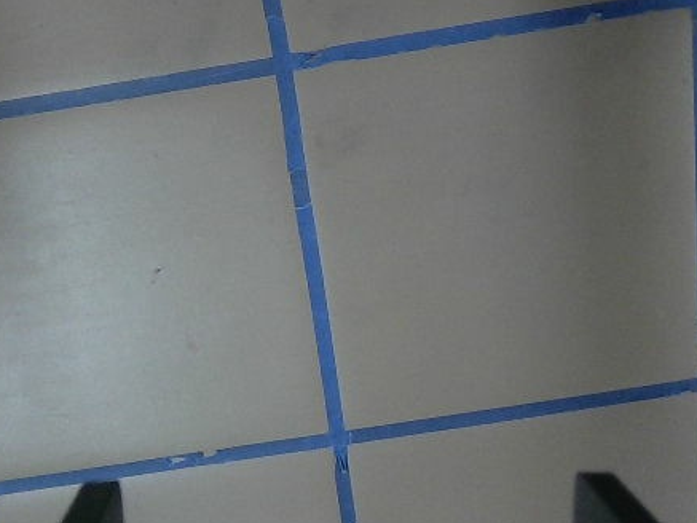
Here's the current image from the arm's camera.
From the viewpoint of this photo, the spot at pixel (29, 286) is 0.437 m away.
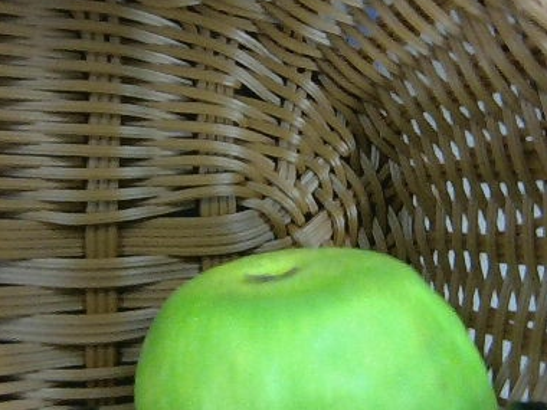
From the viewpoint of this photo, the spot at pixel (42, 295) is 0.186 m away.
